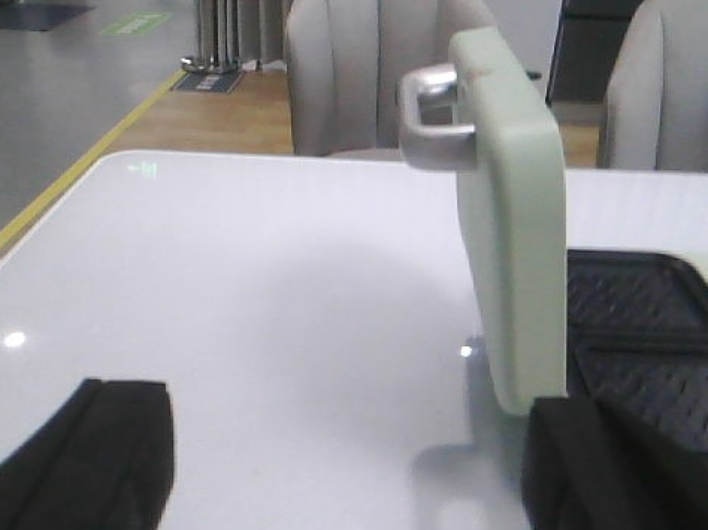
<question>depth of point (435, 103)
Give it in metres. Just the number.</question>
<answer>0.451</answer>
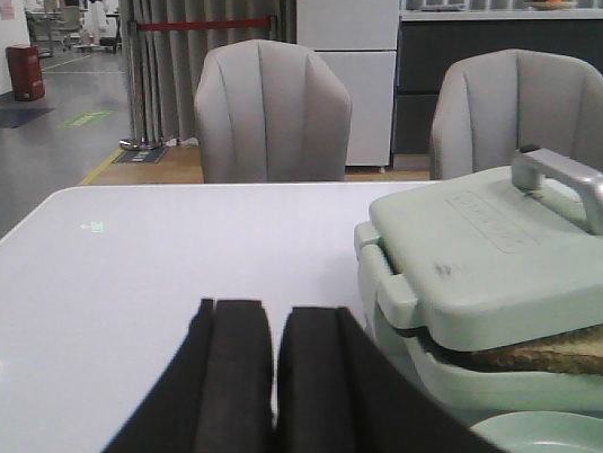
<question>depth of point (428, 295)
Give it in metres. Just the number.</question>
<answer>0.389</answer>
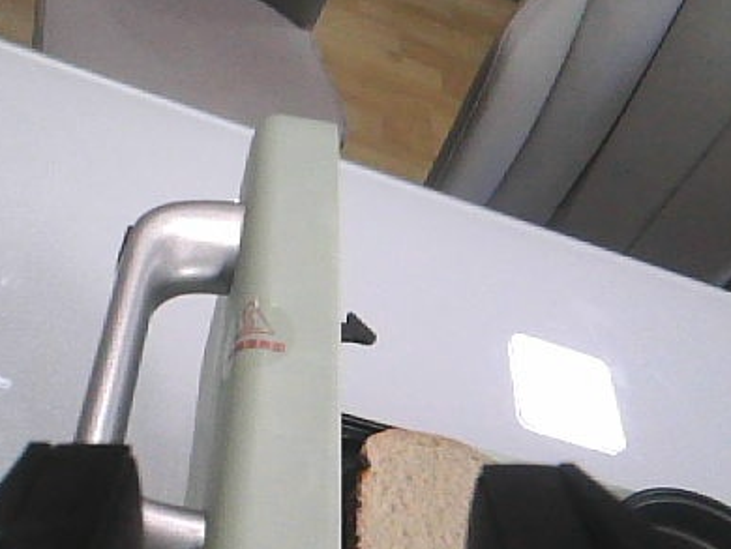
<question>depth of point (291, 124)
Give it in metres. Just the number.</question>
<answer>0.347</answer>
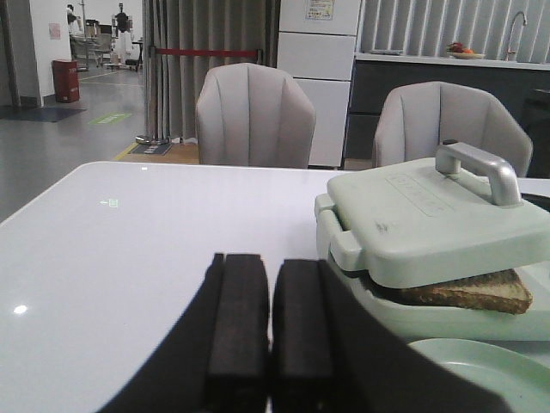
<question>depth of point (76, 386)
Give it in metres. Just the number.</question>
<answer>0.334</answer>
